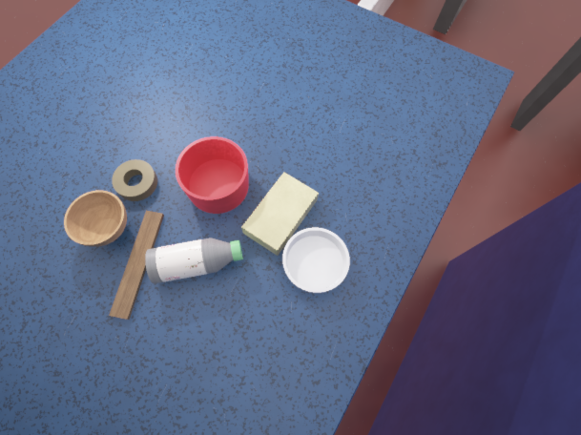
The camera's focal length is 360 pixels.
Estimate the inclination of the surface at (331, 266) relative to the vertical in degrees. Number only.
90
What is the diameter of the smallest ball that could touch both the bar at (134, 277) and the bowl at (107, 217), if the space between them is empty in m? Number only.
0.02
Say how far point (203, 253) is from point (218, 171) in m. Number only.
0.17
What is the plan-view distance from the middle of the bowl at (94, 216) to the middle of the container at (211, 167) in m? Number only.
0.19
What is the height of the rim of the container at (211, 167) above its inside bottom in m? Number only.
0.06
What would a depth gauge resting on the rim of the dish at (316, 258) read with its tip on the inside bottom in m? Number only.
0.02
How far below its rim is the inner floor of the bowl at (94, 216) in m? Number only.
0.05
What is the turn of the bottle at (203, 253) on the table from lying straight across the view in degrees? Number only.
11
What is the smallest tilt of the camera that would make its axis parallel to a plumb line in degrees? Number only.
22
